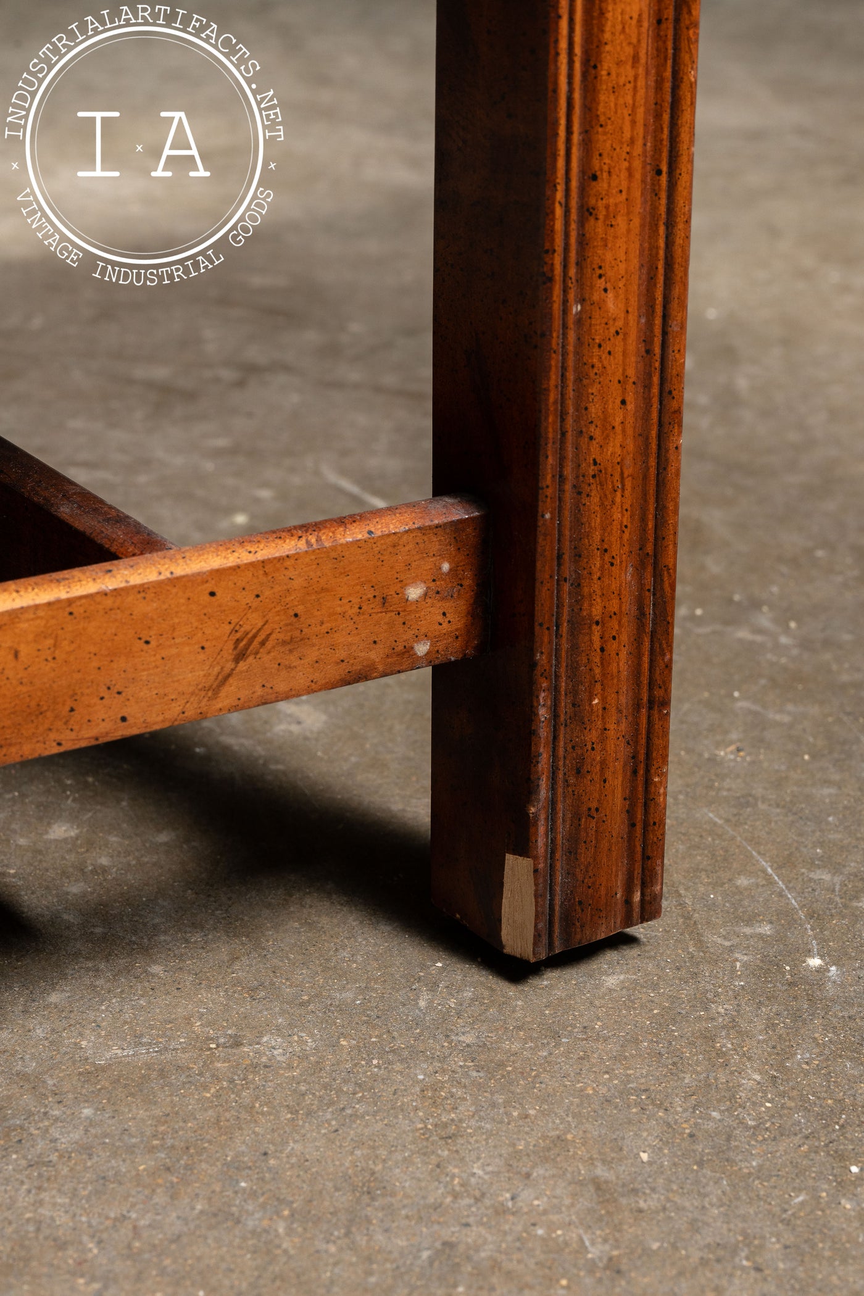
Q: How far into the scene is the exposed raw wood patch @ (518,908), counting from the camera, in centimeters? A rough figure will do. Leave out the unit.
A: 57
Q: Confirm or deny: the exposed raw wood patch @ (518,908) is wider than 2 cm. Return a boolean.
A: false
